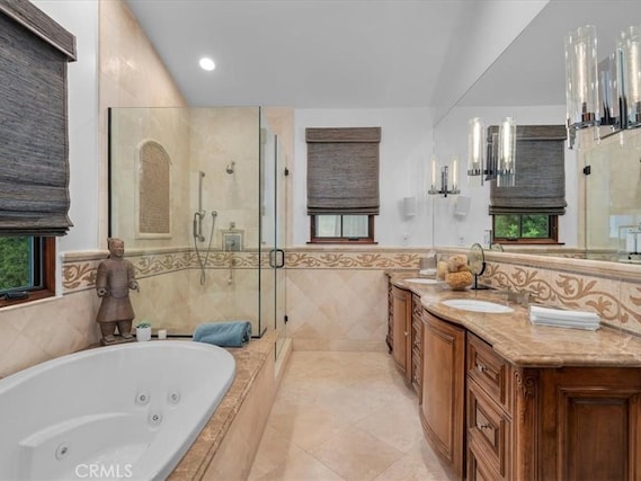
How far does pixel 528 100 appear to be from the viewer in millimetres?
1852

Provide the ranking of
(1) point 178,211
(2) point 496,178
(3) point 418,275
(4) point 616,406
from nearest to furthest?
(4) point 616,406
(2) point 496,178
(1) point 178,211
(3) point 418,275

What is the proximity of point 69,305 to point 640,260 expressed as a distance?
2.79 meters

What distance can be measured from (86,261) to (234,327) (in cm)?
101

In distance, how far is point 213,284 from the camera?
269 cm

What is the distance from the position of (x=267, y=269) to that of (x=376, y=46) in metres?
2.25

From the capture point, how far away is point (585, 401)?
0.97 m

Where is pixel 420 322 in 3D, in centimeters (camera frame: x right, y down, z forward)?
(69, 56, 214)

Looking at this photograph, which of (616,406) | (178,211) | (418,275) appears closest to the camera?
(616,406)

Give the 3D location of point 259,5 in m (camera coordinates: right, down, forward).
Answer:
(-0.50, -1.92, 2.56)

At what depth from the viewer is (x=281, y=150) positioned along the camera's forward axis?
3364 mm

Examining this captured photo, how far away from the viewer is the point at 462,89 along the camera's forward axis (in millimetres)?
2801

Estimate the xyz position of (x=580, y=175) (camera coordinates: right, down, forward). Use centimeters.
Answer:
(130, -33, 156)

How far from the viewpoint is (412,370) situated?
243cm

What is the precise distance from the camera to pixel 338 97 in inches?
132

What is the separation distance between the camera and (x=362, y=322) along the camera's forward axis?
346 cm

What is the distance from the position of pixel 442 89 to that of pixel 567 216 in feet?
6.81

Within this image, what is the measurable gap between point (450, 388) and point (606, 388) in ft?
2.17

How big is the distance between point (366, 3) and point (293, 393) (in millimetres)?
3161

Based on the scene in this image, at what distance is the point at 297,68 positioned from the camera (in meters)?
3.09

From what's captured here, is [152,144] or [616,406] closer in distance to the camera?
[616,406]

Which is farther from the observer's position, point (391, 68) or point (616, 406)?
point (391, 68)

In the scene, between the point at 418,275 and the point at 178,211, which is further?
the point at 418,275
